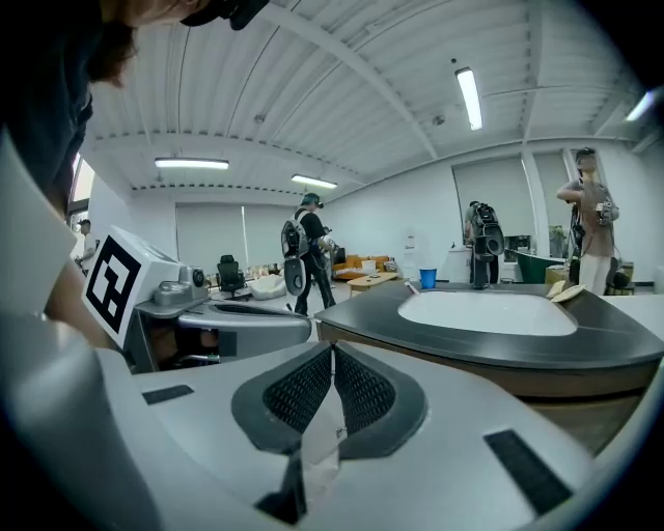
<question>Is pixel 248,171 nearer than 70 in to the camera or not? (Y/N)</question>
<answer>N</answer>
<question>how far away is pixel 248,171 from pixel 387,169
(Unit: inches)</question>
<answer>130.2 in or so.</answer>
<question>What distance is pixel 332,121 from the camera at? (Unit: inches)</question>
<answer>I'd say 74.4 in.</answer>
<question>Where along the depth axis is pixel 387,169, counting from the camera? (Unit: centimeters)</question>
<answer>That's 350.0 cm.</answer>
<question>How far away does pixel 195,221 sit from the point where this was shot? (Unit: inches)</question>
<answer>Somewhere near 122.6 in.</answer>
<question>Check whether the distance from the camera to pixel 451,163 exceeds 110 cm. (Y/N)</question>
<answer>Y</answer>
